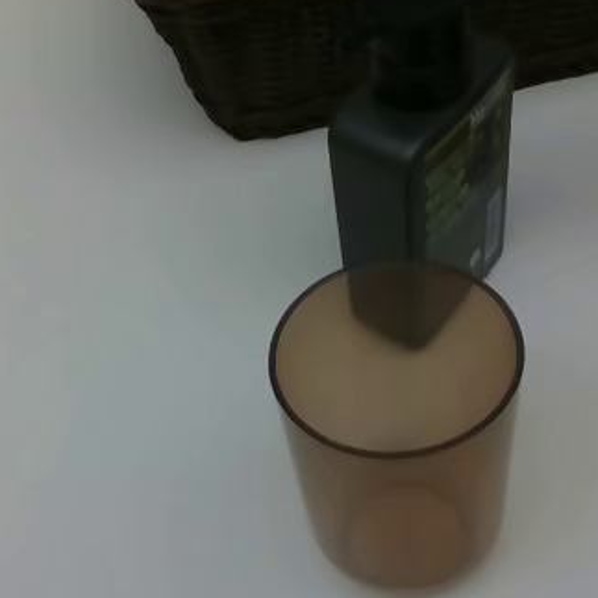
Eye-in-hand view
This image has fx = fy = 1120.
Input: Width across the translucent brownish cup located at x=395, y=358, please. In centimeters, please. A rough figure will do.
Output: About 6cm
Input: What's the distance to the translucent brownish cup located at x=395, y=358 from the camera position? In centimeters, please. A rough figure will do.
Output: About 37cm
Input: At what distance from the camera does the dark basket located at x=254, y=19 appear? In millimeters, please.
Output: About 460mm
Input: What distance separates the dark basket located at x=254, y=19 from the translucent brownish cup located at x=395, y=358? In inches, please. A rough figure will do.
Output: About 7in
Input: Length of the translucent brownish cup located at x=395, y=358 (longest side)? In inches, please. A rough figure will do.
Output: About 4in
